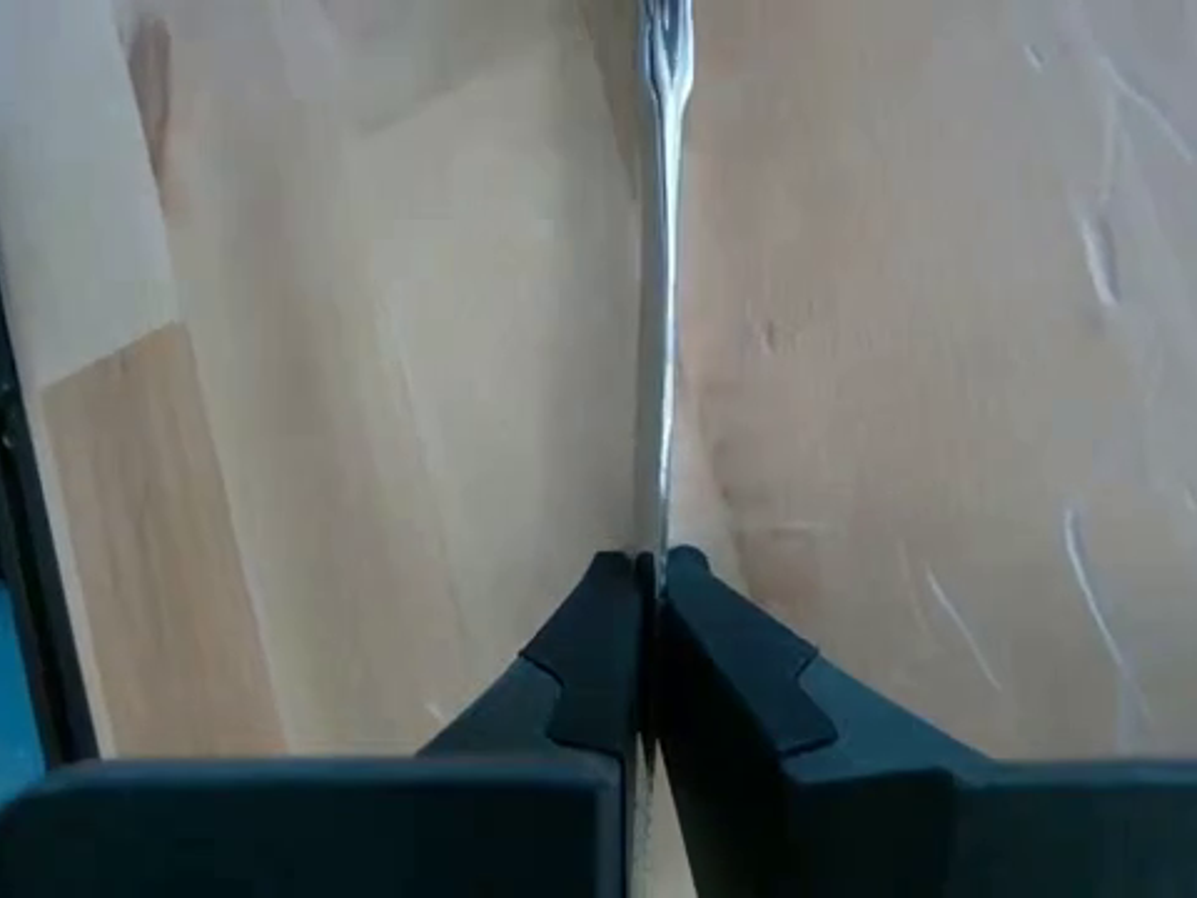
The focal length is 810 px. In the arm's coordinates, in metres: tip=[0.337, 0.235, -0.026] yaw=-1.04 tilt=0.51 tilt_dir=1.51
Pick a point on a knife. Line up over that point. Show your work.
Knife: at (654, 510)
Going straight down, the gripper lands at: (669, 576)
Error right in the picture ≈ -0.002 m
Error up in the picture ≈ 0.010 m
Picture right, in the arm's axes = (cos(yaw), sin(yaw)) = (cos(-1.04), sin(-1.04)) = (0.506, -0.862)
Picture up, in the arm's axes = (-sin(yaw), cos(yaw)) = (0.862, 0.506)
Move = error right × picture right + error up × picture up = -0.002 × (0.506, -0.862) + 0.010 × (0.862, 0.506) = (0.008, 0.007) m
Target = tip + move = (0.337, 0.235) + (0.008, 0.007) = (0.345, 0.242) m
Length of the move = √(0.008² + 0.007²) = 0.011 m
Lined up before the move (within 0.02 m)? 0.011 < 0.02, so yes
